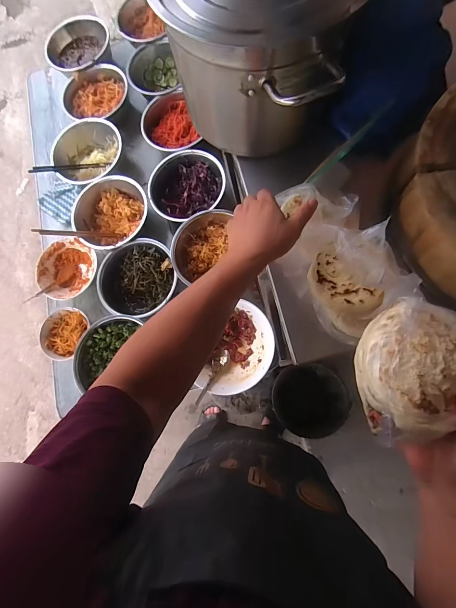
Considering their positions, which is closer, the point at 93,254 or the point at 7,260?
the point at 93,254

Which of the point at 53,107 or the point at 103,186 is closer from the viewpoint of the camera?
the point at 103,186

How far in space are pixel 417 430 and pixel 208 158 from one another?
78.0 centimetres

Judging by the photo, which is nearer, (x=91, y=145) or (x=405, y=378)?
(x=405, y=378)

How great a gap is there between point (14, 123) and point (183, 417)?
2.180 meters

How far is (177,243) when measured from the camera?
0.756 metres

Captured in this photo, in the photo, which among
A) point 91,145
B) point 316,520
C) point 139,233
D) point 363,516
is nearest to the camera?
point 316,520

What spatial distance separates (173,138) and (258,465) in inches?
33.69

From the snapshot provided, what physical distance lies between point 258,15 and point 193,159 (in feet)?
1.410

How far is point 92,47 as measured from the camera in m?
0.968

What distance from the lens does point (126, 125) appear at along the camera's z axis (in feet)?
2.903

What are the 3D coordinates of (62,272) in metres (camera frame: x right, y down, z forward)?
(-0.461, -0.087, 0.830)

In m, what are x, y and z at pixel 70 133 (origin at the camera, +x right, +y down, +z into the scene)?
(-0.454, -0.490, 0.857)

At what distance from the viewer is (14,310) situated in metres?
1.631

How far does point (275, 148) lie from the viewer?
586mm

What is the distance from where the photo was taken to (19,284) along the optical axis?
1.675 metres

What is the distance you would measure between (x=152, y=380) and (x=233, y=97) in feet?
1.555

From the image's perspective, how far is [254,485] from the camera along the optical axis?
318mm

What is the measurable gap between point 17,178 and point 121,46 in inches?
51.98

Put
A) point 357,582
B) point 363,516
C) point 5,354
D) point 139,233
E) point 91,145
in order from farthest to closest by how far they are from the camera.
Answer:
point 5,354, point 363,516, point 91,145, point 139,233, point 357,582

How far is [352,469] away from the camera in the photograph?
1.187m

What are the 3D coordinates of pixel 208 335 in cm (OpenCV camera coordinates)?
(-2.5, 4.1, 38.1)

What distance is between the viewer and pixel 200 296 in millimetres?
364
